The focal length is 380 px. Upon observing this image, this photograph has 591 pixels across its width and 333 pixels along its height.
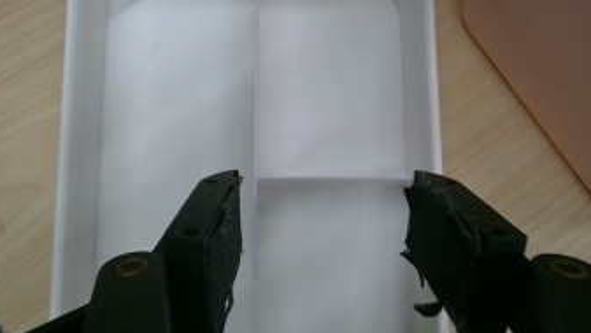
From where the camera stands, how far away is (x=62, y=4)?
19.0 cm

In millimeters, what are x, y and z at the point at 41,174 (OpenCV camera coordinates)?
(-120, 4, 177)

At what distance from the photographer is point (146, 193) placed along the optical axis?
179mm

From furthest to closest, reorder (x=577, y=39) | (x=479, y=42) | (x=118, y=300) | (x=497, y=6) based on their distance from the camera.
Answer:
(x=479, y=42) > (x=497, y=6) > (x=577, y=39) > (x=118, y=300)

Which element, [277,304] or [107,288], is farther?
[277,304]

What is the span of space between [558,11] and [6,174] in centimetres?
24.7

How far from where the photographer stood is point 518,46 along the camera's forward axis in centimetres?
17.5

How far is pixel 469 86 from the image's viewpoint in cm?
19.8

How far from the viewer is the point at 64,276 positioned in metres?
0.148

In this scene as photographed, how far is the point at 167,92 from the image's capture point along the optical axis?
0.612 feet

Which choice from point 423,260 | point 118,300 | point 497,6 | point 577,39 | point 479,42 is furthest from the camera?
point 479,42

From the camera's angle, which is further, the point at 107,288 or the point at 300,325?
the point at 300,325

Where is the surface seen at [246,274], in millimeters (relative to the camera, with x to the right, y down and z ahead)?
(-23, 51, 177)

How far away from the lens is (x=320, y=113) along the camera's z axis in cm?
19.0

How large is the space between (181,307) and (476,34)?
0.191 meters

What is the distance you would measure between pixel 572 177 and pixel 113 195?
0.229m

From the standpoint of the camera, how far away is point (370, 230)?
18.3 centimetres

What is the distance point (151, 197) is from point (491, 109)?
0.576 feet

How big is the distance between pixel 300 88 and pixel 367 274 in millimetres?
96

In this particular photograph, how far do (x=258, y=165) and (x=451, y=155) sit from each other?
9.7 centimetres

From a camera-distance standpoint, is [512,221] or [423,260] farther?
[512,221]

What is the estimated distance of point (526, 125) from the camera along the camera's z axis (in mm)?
197

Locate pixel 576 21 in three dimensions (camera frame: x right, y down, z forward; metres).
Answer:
(0.106, -0.054, 0.145)
